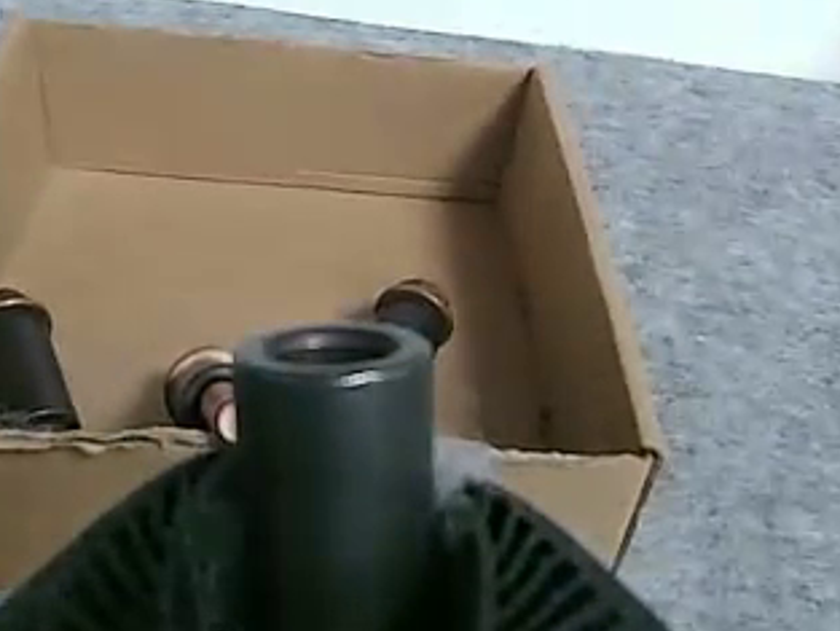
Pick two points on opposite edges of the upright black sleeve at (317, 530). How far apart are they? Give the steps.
Physical size: about 1.9 cm
Endpoints: (246, 532), (437, 528)
Apparent size = sqrt((437 - 246)^2 + (532 - 528)^2) = 191 px
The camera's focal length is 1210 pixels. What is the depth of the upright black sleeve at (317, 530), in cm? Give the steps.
Depth = focal length * physical size / apparent size = 1210 * 1.9 / 191 = 12.0 cm
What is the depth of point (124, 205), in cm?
35.4
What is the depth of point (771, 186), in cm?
42.8
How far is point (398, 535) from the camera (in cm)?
11.9
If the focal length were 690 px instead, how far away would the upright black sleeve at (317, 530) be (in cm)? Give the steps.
Depth = focal length * physical size / apparent size = 690 * 1.9 / 191 = 6.9 cm
